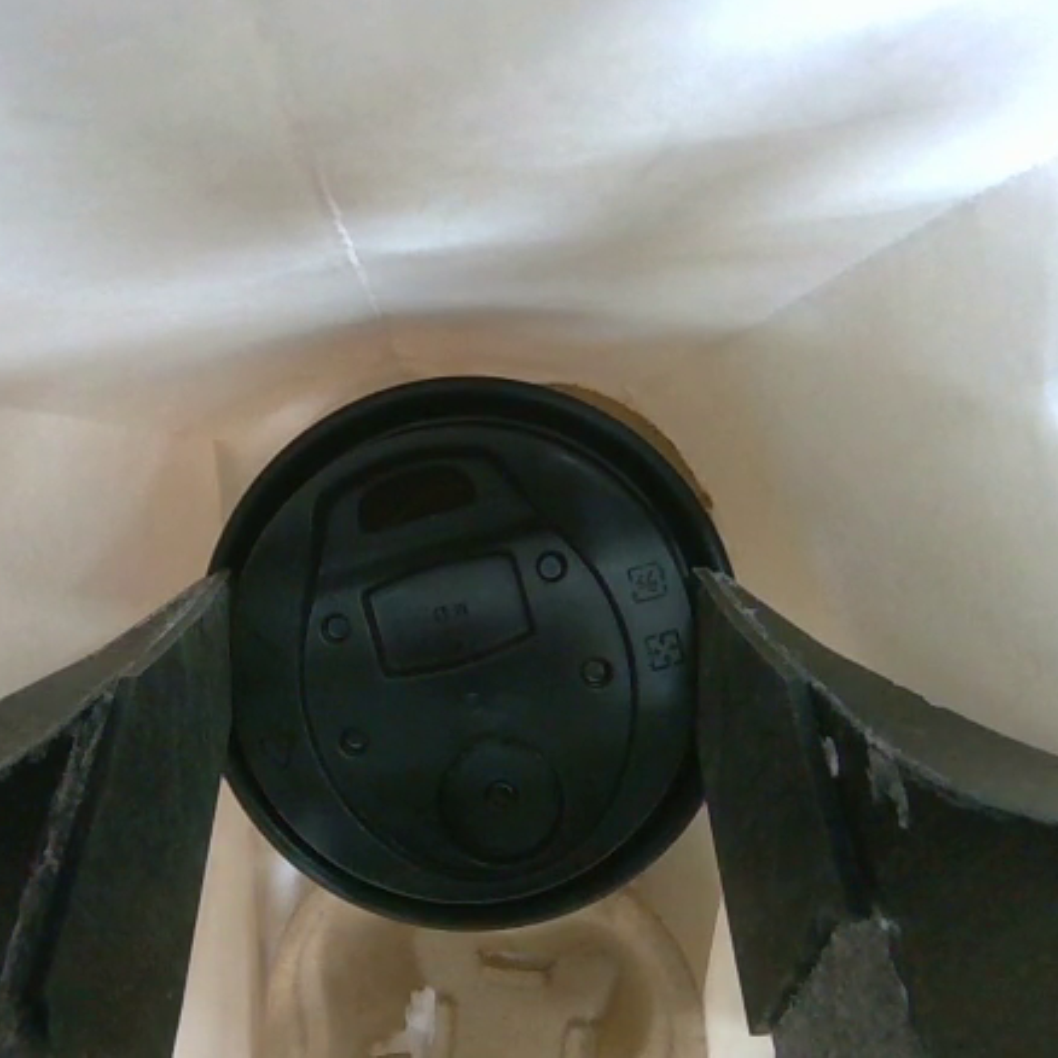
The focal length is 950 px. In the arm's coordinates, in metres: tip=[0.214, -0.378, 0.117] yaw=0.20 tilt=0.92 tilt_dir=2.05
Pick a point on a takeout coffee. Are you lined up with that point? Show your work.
Takeout coffee: pixel (464, 699)
Going straight down, the gripper lands at: (468, 599)
Gap right in the picture: about 0.000 m
Gap up in the picture: about -0.015 m
Picture right, in the arm's axes = (cos(yaw), sin(yaw)) = (cos(0.20), sin(0.20)) = (0.980, 0.199)
Picture up, in the arm's axes = (-sin(yaw), cos(yaw)) = (-0.199, 0.980)
Move = gap right * picture right + gap up * picture up = 0.000 * (0.980, 0.199) + (-0.015) * (-0.199, 0.980) = (0.003, -0.015) m
Goal = tip + move = (0.214, -0.378) + (0.003, -0.015) = (0.217, -0.393) m
Distance to move = sqrt(0.003^2 + (-0.015)^2) = 0.015 m
Lined up (within 0.02 m)? 0.015 < 0.02, so yes
